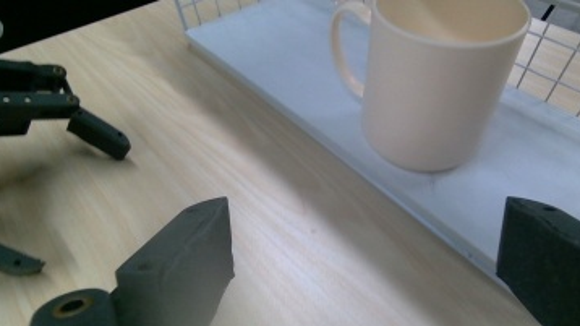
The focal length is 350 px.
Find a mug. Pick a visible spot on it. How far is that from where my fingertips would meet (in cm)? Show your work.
Where the fingertips would meet: at (360, 221), depth ~ 11.2 cm
Mug: at (436, 80), depth ~ 17.5 cm
Forward = object depth - fingertip depth = 17.5 - 11.2 = 6.3 cm
Right of the fingertips ~ 4.3 cm
Down from the fingertips ~ -6.6 cm
Total distance = sqrt(forward**2 + right**2 + down**2) = sqrt(6.3**2 + 4.3**2 + (-6.6)**2) = 10.1 cm
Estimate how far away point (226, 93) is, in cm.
31.0
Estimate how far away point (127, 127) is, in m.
0.28
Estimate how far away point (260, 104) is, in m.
0.30
